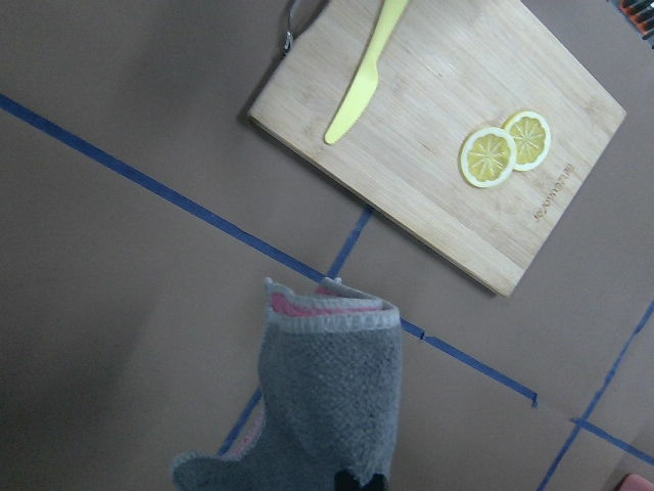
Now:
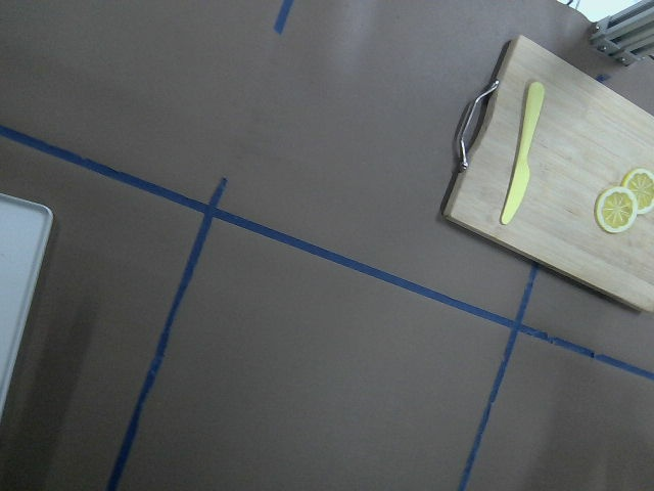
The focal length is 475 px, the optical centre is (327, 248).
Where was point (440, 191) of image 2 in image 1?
[250, 80]
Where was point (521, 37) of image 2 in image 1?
out of view
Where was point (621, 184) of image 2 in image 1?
[503, 126]
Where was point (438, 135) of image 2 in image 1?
out of view
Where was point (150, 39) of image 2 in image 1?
out of view
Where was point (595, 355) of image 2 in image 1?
[425, 336]
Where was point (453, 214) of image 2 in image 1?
[256, 113]
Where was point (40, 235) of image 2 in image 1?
out of view
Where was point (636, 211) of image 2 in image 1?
[512, 164]
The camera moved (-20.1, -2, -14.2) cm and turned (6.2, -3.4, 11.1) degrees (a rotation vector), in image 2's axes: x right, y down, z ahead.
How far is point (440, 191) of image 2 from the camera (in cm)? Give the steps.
In image 1: (250, 80)
Lens distortion: small
Without the rotation = (250, 80) rotated by (-6.2, 3.4, -11.1) degrees = (256, 151)
Parallax in x = 256 - 440 = -184 px
Pixels from centre = 256 - 327 = -71 px
Depth = (focal length × move right - pixels from centre × move ahead) / parallax = (475 × (-20.1) - (-71) × (-14.2)) / (-184) = (-9547.5 - 1008.2) / (-184) = -10555.7 / (-184) = 57.4 cm
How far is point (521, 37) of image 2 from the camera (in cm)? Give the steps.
In image 1: out of view, so can't triangulate
Depth by eye ≈ 56.9 cm
